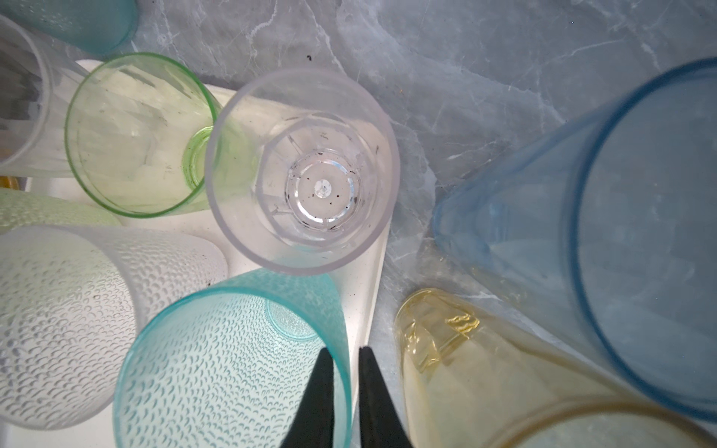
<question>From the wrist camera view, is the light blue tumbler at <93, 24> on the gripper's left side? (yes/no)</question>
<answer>Yes</answer>
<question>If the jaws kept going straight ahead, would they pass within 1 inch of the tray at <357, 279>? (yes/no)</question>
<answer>No</answer>
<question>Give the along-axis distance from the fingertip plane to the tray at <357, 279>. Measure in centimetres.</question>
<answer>9.3 centimetres</answer>
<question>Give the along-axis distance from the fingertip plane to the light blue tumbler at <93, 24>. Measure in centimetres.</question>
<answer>15.5 centimetres</answer>
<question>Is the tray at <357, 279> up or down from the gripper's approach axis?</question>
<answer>Down</answer>
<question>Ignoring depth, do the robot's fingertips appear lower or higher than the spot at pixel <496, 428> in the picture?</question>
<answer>Higher</answer>
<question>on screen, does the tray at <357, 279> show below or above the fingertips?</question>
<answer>Above</answer>
